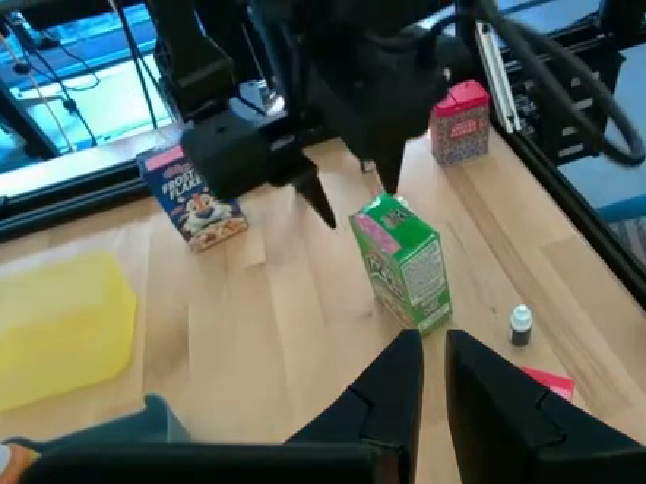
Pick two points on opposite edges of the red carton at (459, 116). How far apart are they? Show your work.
Real span ~ 9.1 cm
Opposite edges: (459, 84), (459, 161)
Apparent span = 161 - 84 = 77 px
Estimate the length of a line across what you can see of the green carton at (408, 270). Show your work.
Real span ~ 13.3 cm
Opposite edges: (383, 195), (429, 331)
Apparent span = sqrt((429 - 383)**2 + (331 - 195)**2) = 144 px
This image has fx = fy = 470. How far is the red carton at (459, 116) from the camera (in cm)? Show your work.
Distance from the camera = focal length * real span / apparent span = 470 * 9.1 / 77 = 55.5 cm
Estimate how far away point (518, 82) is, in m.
0.69
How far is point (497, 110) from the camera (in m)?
0.62
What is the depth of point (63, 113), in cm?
245.6
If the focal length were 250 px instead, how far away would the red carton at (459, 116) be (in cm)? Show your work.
Distance from the camera = focal length * real span / apparent span = 250 * 9.1 / 77 = 29.5 cm
